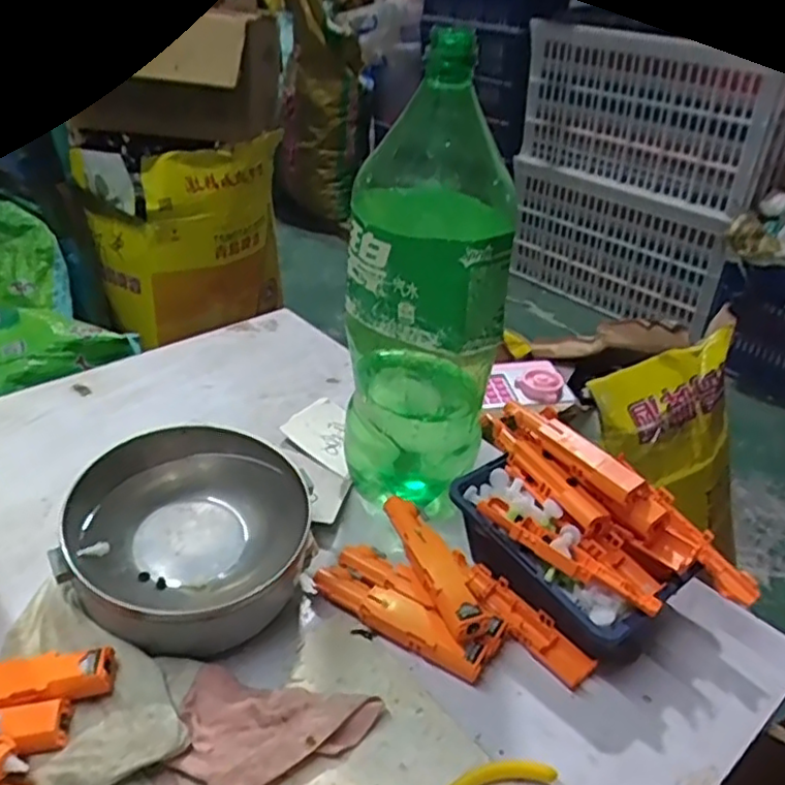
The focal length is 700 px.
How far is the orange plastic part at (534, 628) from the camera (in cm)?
46.0
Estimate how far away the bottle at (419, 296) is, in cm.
48.2
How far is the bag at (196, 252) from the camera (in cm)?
118.2
